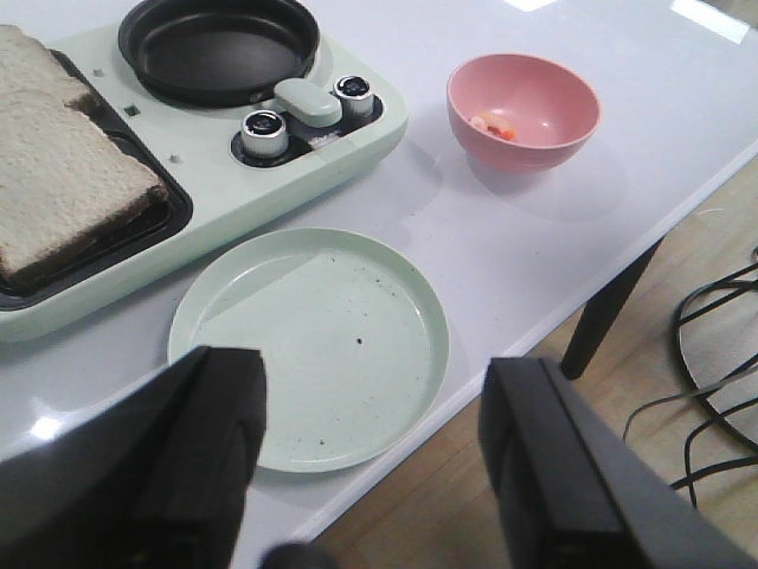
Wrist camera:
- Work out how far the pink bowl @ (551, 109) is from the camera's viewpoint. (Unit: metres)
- 0.548 metres
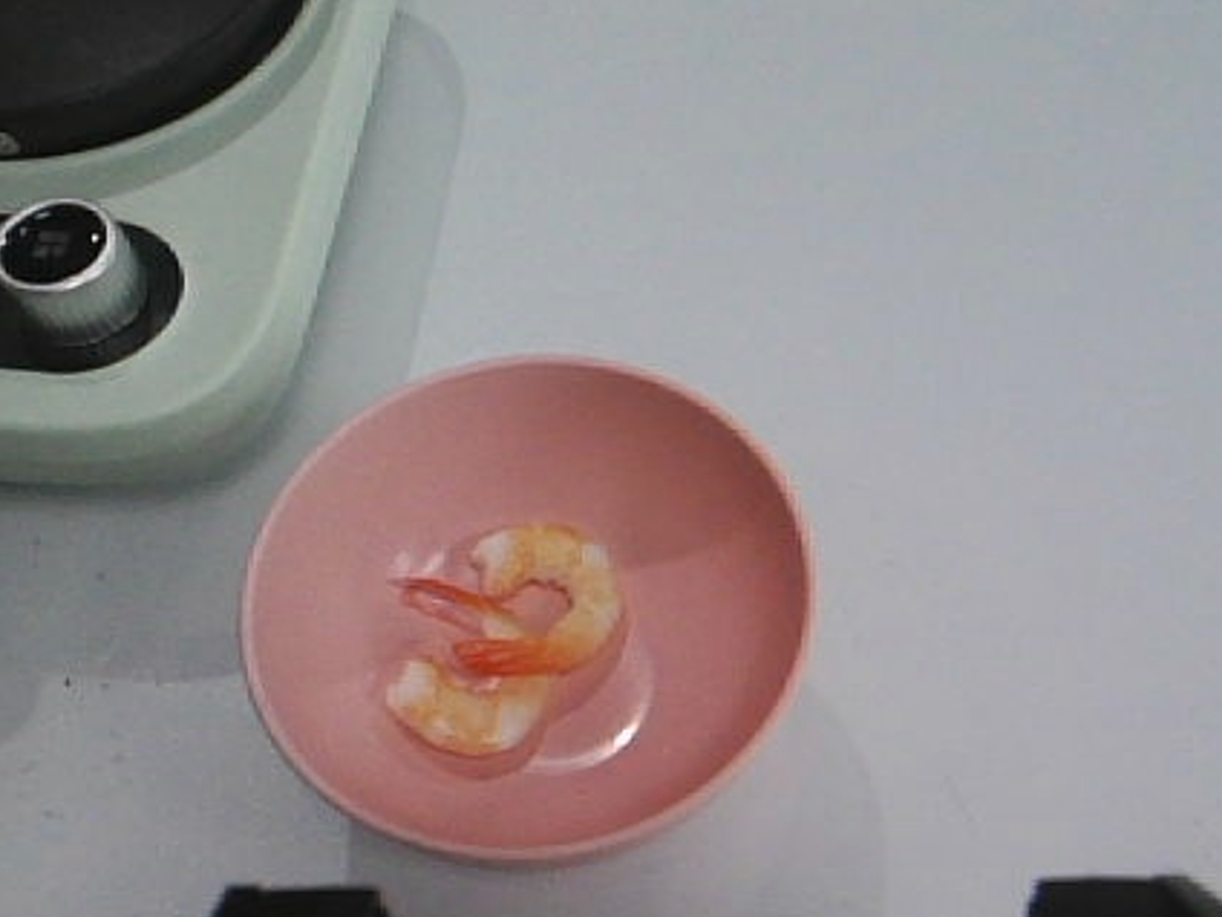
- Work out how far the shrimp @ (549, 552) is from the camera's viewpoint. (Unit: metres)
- 0.379 metres
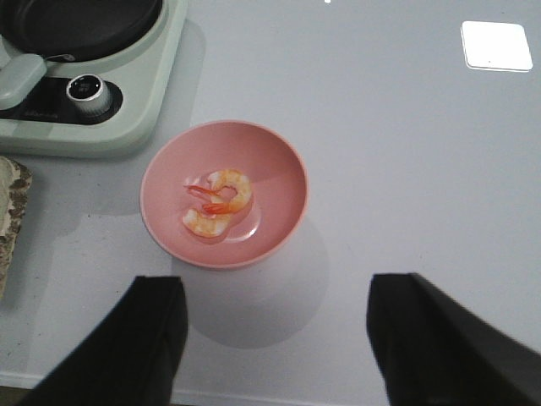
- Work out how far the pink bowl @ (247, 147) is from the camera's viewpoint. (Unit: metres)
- 0.371 metres
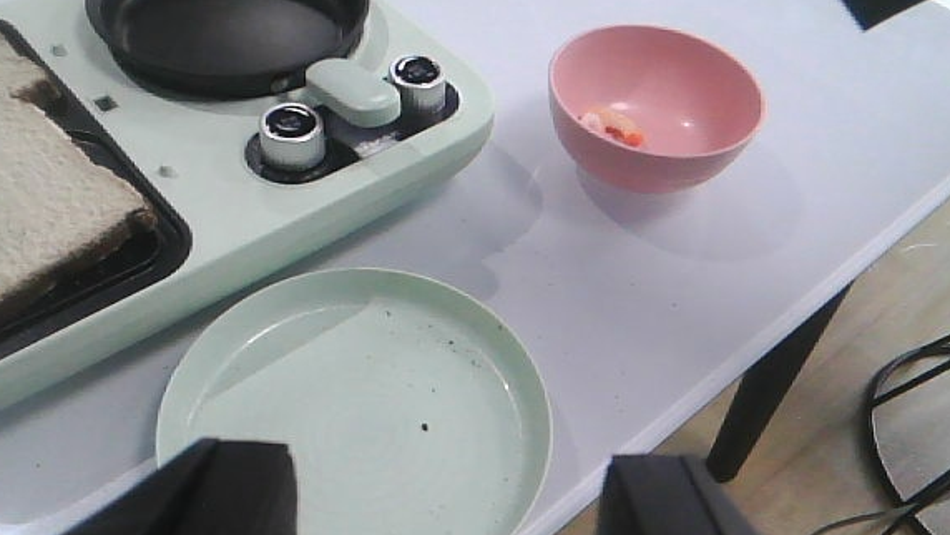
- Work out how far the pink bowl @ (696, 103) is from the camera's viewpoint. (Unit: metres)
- 0.547 metres
